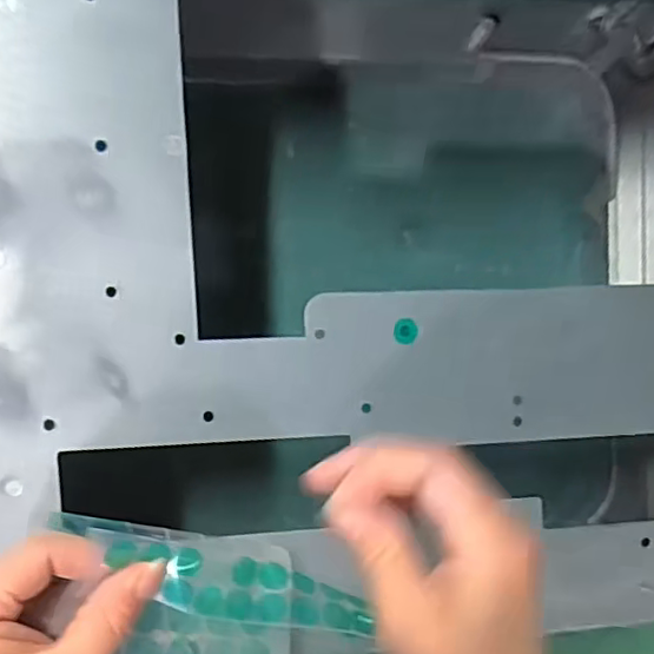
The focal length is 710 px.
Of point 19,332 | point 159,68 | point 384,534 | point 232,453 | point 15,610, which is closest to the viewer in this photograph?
point 15,610

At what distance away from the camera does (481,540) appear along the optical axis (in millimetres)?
232

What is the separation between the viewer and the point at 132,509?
0.406 m

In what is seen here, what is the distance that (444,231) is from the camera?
518mm

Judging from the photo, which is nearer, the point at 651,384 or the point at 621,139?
the point at 651,384

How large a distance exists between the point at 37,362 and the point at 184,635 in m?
0.130

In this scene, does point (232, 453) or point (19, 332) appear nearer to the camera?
point (19, 332)

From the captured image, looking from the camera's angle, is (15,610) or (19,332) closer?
(15,610)

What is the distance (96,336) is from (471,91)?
1.046 feet

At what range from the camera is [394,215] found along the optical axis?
1.685 ft

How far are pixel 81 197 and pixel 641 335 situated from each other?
269mm

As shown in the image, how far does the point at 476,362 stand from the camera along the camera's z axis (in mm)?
349

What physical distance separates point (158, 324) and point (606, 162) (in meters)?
0.335

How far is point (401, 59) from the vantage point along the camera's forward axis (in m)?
0.504

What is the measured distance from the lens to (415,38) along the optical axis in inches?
19.86

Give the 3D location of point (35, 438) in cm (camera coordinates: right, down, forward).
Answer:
(-12.4, 4.8, 28.5)

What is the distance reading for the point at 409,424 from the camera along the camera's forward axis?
13.16 inches

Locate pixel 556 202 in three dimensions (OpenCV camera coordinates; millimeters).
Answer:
(143, -70, 519)

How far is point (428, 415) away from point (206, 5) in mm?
265

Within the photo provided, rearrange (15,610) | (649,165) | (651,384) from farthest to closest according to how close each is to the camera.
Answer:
(649,165)
(651,384)
(15,610)

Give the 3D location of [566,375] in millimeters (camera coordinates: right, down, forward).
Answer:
(111, 29, 362)

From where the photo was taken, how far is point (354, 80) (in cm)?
49.7

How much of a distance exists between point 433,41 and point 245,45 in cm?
12.0
